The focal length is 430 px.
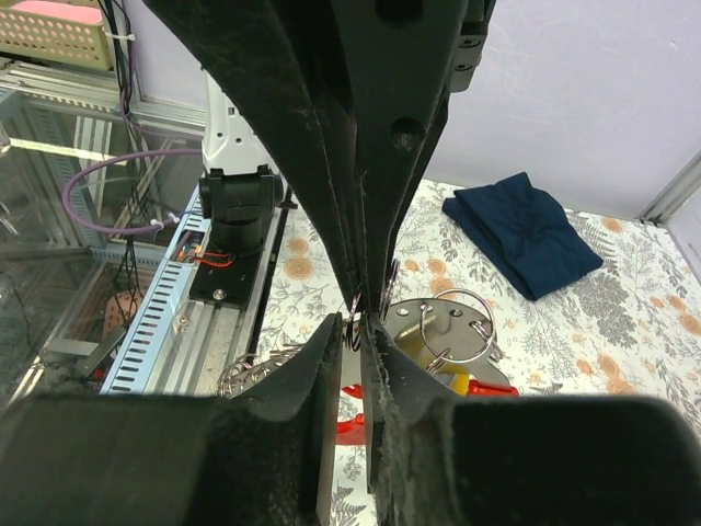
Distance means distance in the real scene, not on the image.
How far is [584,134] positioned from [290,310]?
23.83 inches

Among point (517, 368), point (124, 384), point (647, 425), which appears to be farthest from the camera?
point (517, 368)

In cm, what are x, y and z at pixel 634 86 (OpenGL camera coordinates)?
(45.1, 29.3, -68.2)

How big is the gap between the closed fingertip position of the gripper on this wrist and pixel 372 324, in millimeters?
21

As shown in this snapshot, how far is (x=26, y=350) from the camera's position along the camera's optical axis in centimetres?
43.5

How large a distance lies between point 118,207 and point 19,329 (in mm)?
203

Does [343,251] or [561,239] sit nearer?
[343,251]

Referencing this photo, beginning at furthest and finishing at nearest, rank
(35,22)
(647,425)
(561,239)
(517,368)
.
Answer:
(35,22), (561,239), (517,368), (647,425)

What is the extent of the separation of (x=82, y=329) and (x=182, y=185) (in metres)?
0.263

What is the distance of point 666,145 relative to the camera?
755mm

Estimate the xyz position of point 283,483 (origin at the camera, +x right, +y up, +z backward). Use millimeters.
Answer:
(-9, -26, -51)

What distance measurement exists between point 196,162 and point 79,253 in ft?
0.769

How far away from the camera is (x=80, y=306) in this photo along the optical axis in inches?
18.81

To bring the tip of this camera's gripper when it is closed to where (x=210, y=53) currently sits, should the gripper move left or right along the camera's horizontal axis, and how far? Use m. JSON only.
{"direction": "left", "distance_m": 0.026}

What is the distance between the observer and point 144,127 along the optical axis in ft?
2.331

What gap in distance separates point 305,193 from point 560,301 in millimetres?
606

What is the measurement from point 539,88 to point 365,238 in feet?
2.307

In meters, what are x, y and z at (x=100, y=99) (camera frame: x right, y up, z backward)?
(-0.435, 0.289, -0.726)

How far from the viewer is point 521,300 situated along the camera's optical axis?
615 mm

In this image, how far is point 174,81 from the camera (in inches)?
28.42

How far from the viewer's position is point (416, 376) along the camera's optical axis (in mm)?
90

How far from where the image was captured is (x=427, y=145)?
0.149m

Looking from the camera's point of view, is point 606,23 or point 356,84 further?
point 606,23

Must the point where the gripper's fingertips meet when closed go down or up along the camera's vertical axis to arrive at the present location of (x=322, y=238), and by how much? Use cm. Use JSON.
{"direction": "up", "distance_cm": 2.7}

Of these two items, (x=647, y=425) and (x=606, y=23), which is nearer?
(x=647, y=425)

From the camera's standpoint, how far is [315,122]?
96 millimetres

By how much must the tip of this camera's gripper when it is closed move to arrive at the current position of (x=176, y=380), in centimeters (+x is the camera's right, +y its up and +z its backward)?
(-18.4, -9.9, -29.4)
